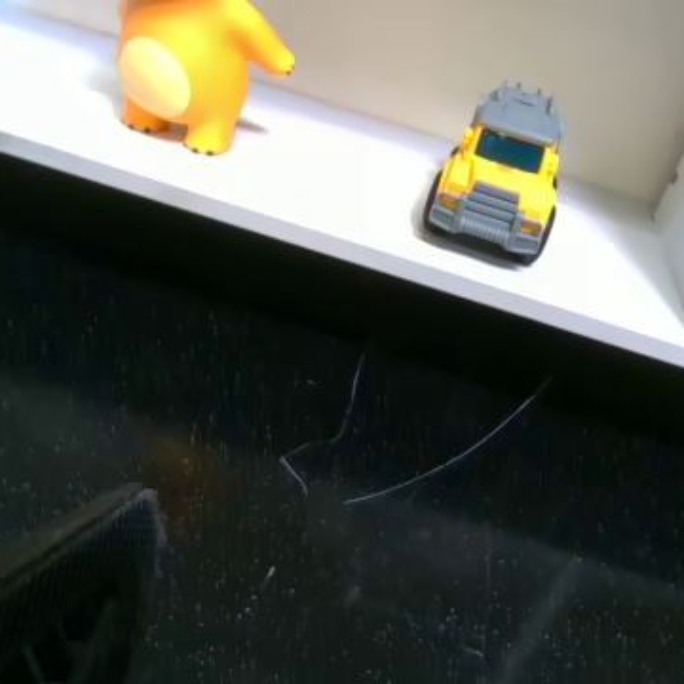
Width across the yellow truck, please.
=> 5.2 centimeters
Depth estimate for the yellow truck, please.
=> 29.2 centimeters
